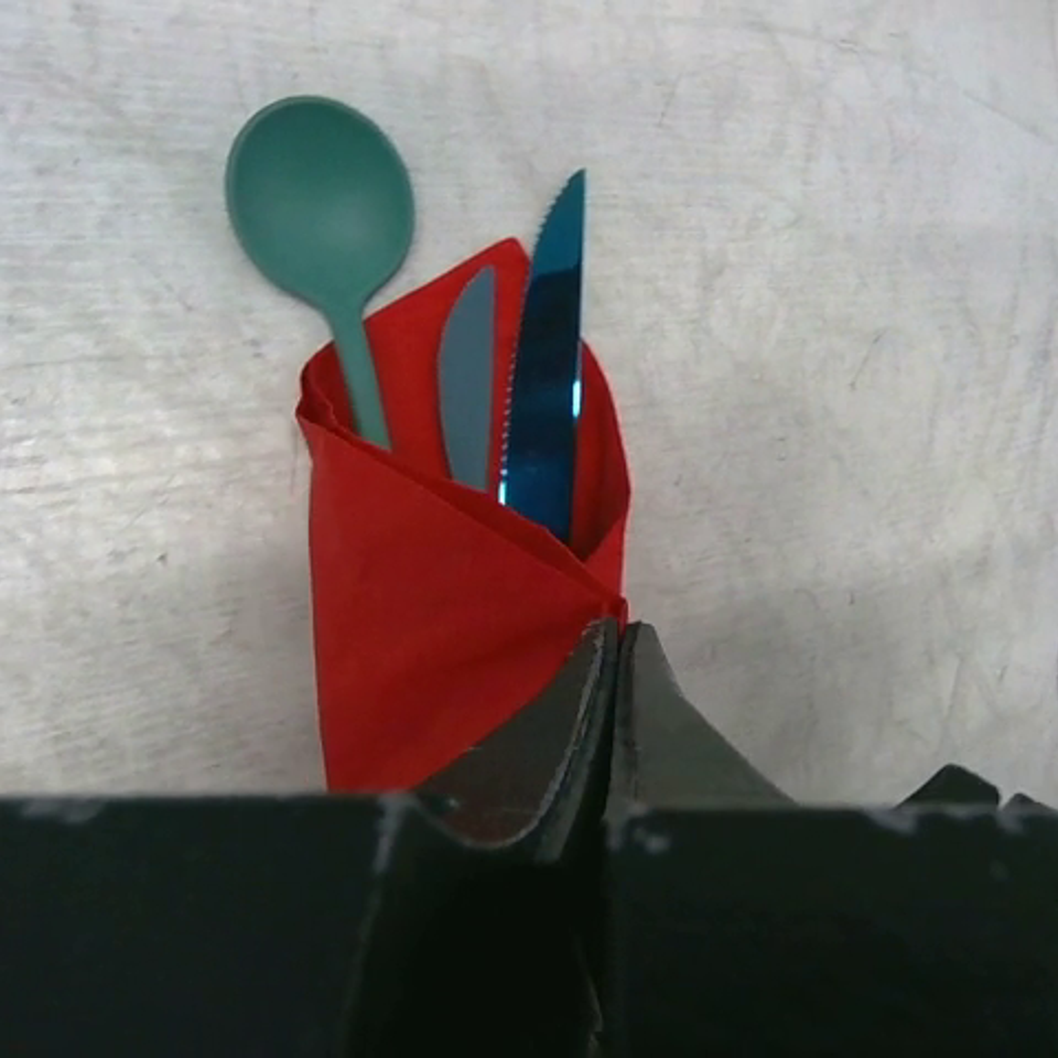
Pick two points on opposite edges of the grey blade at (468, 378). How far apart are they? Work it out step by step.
True span ~ 1.3 cm
Endpoints: (439, 378), (492, 379)
Span in pixels = sqrt((492 - 439)**2 + (379 - 378)**2) = 53 px
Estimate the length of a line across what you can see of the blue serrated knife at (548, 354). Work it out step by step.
True span ~ 1.6 cm
Endpoints: (517, 352), (579, 357)
Span in pixels = sqrt((579 - 517)**2 + (357 - 352)**2) = 62 px
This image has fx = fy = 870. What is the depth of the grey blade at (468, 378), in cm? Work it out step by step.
Depth = focal length * true span / span in pixels = 870 * 1.3 / 53 = 21.3 cm
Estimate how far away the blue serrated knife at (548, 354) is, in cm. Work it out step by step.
Depth = focal length * true span / span in pixels = 870 * 1.6 / 62 = 22.5 cm
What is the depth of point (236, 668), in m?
0.203
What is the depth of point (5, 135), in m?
0.183
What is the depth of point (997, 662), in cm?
30.8
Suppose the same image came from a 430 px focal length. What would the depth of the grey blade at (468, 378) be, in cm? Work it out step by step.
Depth = focal length * true span / span in pixels = 430 * 1.3 / 53 = 10.5 cm
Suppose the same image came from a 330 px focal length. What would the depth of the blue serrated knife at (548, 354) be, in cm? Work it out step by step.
Depth = focal length * true span / span in pixels = 330 * 1.6 / 62 = 8.5 cm
